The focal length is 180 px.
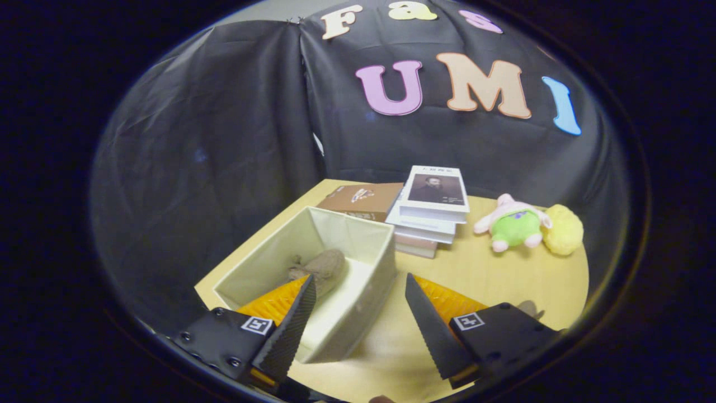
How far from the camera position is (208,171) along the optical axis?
49.7 cm

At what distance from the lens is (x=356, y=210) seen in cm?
52.1

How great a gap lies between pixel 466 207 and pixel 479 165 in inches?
16.83

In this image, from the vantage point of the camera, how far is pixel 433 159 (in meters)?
0.77

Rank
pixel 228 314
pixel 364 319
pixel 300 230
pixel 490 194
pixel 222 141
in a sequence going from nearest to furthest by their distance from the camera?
pixel 228 314, pixel 364 319, pixel 300 230, pixel 222 141, pixel 490 194

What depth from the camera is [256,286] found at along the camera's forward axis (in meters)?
0.28

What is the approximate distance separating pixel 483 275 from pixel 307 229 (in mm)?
422

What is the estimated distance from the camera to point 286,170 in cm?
87.9

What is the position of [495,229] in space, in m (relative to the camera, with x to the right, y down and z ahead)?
(0.339, 0.060, 0.379)

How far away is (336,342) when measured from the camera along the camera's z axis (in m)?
0.17

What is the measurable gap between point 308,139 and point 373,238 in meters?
0.80

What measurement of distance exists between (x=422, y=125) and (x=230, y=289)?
882mm

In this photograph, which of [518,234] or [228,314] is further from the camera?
[518,234]

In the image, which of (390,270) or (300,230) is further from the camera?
(300,230)

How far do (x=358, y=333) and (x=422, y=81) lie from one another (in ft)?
3.05

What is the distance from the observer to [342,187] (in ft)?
2.30

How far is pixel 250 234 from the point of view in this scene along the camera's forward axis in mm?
731

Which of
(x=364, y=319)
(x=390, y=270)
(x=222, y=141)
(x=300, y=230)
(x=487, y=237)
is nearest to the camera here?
(x=364, y=319)

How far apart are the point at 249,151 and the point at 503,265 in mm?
994

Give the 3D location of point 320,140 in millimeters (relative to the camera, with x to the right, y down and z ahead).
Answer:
(-244, -444, 961)

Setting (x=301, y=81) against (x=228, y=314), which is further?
(x=301, y=81)

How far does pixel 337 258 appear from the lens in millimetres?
385

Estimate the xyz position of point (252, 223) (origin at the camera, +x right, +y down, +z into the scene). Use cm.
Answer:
(-50.8, 7.5, 73.5)
